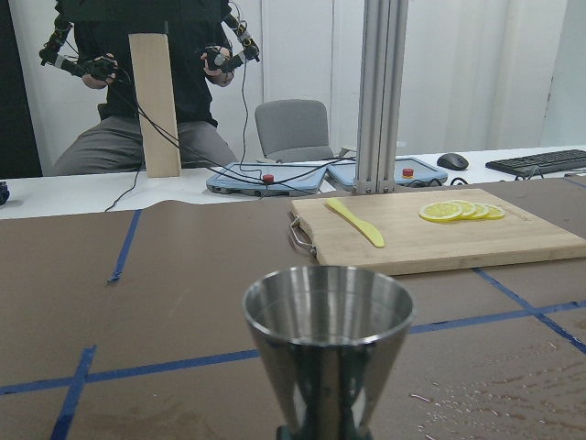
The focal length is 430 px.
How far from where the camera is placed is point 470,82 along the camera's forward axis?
2.680 m

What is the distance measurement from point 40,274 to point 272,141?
1.735 metres

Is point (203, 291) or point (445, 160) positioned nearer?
point (203, 291)

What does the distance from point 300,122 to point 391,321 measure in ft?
7.053

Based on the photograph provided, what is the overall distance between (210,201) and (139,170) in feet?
1.426

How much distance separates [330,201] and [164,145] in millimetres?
762

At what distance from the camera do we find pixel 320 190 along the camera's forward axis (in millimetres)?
1128

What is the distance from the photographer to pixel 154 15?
44.02 inches

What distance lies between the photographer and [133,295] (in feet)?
1.442

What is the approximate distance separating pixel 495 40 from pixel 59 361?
278.4cm

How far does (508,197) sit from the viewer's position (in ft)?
2.393

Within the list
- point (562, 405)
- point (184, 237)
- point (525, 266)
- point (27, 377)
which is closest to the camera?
point (562, 405)

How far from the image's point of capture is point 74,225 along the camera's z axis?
2.044ft

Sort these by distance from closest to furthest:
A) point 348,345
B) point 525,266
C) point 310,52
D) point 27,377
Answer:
point 348,345 < point 27,377 < point 525,266 < point 310,52

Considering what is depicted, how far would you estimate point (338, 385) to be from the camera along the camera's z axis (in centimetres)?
10.9

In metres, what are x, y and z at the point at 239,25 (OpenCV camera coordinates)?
(-0.155, -0.564, 1.218)

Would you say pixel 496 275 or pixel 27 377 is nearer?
pixel 27 377

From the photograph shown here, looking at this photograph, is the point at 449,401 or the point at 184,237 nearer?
the point at 449,401

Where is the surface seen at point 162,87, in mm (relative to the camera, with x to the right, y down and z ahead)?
(-367, -378, 1194)

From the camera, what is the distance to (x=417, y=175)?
1138mm

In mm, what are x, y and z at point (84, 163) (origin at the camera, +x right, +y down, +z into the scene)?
(-675, -190, 1377)

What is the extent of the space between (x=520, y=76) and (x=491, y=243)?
7.432 feet

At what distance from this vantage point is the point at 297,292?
146 mm
